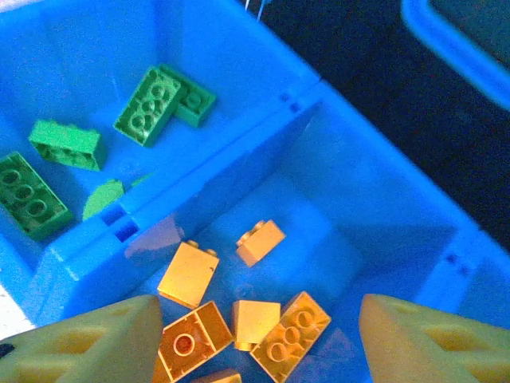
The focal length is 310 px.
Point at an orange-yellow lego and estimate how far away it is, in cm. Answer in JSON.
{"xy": [260, 239], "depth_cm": 25.5}
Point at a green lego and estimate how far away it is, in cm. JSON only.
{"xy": [62, 144], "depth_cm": 24.1}
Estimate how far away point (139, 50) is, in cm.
27.1
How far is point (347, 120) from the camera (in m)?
0.218
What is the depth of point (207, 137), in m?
0.310
